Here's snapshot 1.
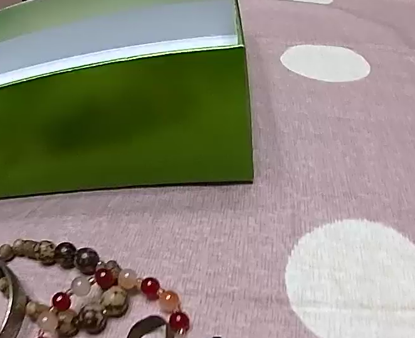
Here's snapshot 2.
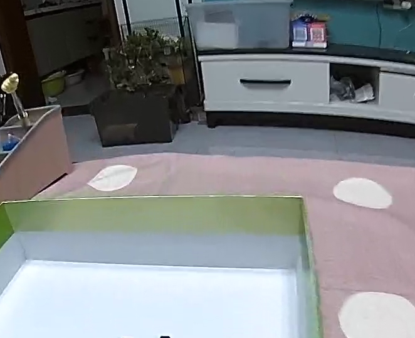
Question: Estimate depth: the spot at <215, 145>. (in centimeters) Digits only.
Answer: 174.9

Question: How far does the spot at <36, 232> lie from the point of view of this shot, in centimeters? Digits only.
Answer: 34.0

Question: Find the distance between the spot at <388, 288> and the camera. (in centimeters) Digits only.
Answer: 29.4

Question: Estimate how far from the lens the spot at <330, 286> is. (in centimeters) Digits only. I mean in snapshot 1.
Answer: 14.9

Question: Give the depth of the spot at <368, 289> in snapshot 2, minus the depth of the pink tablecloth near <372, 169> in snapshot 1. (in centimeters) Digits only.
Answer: 9.6

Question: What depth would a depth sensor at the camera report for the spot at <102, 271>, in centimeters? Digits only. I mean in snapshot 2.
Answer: 33.6

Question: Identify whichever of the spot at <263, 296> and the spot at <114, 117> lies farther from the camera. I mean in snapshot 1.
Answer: spot at <114, 117>

